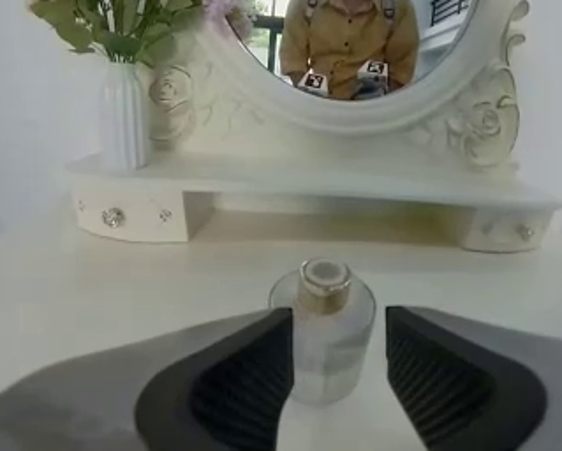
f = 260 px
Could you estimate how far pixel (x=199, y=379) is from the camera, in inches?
2.7 inches
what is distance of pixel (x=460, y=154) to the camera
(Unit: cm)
36.4 centimeters
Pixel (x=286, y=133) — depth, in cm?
37.9 centimeters
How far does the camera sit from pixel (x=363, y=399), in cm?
17.5 centimeters
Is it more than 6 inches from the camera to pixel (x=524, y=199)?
yes
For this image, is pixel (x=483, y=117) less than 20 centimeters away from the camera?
no
